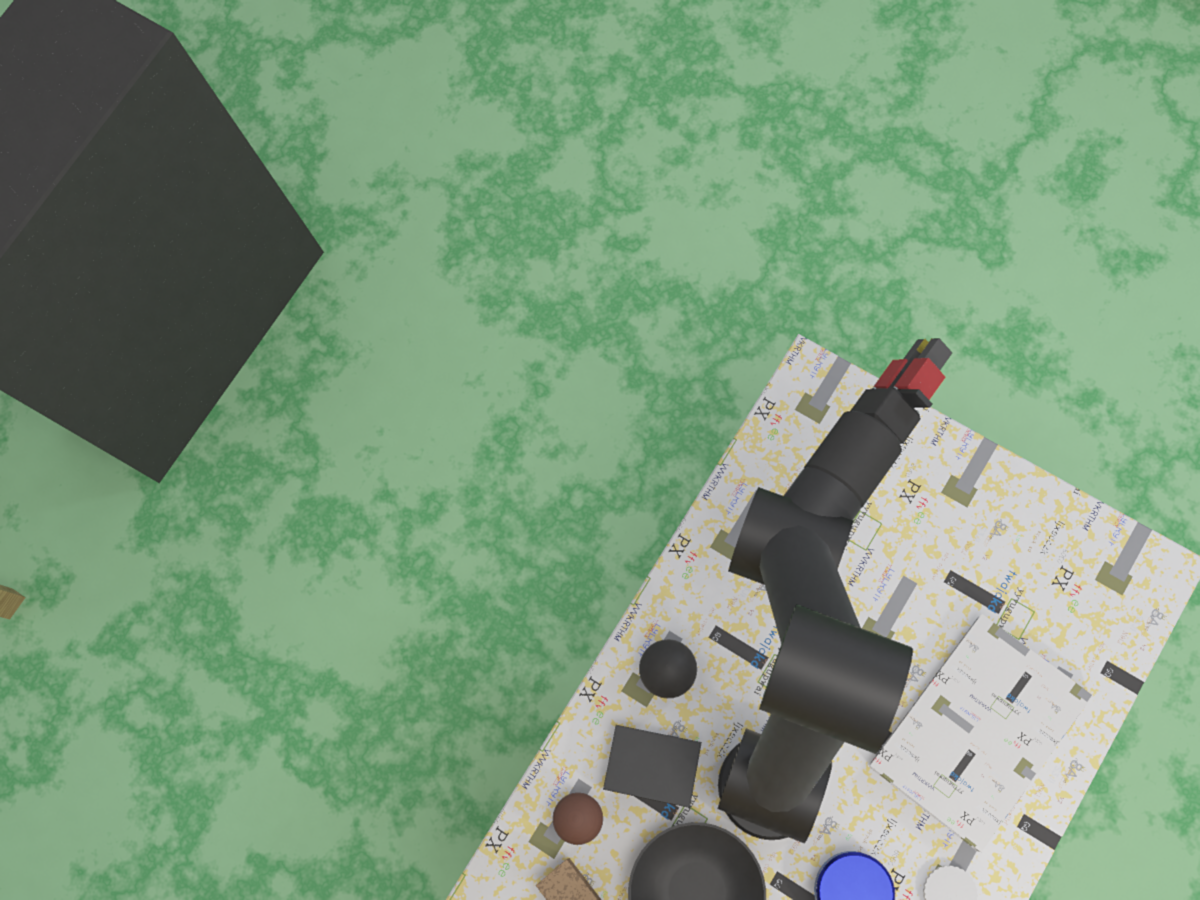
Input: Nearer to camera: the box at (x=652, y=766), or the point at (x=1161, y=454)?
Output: the box at (x=652, y=766)
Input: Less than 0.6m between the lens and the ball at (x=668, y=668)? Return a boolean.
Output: false
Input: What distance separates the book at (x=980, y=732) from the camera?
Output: 1.47m
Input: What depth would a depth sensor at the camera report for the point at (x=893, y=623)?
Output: 1.53m
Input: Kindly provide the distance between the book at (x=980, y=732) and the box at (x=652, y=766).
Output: 0.37m
